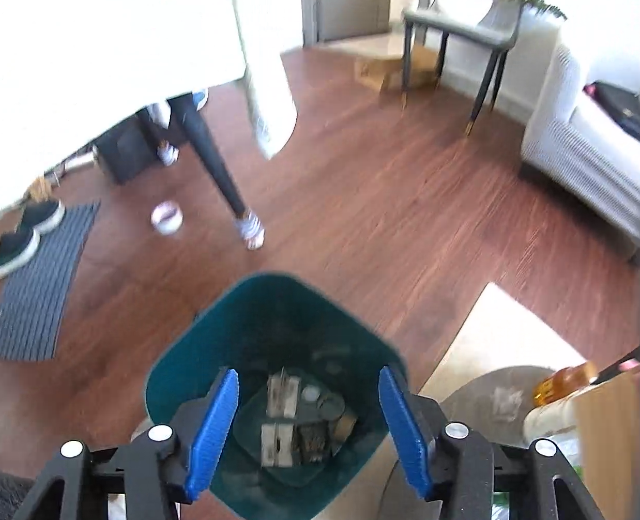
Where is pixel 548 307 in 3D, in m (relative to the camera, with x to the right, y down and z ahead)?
(0.564, 0.103, 0.628)

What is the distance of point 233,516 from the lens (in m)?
0.39

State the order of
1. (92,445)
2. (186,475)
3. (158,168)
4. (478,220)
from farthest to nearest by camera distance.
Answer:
(158,168)
(478,220)
(92,445)
(186,475)

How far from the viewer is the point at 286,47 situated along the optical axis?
1.76 meters

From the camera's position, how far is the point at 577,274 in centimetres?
68.6

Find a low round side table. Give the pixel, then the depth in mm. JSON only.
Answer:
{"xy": [480, 389], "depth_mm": 403}

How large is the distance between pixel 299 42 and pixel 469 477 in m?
2.32

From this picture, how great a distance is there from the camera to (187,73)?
0.31 m

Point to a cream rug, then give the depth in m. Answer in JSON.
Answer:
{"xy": [505, 322], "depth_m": 0.608}

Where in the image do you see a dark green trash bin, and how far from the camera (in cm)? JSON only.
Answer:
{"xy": [185, 368], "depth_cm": 33.0}

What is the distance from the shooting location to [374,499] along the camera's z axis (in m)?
0.41

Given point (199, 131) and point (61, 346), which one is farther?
point (61, 346)

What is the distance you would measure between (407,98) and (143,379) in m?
1.41

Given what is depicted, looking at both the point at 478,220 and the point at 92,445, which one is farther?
the point at 478,220

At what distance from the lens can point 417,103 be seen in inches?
48.00

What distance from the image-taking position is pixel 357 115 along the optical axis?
1126 millimetres

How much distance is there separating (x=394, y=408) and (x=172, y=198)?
921mm

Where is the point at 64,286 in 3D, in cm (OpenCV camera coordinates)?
(-71.6, 5.6, 67.9)

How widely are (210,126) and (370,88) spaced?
0.73 metres

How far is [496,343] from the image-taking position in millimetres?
578
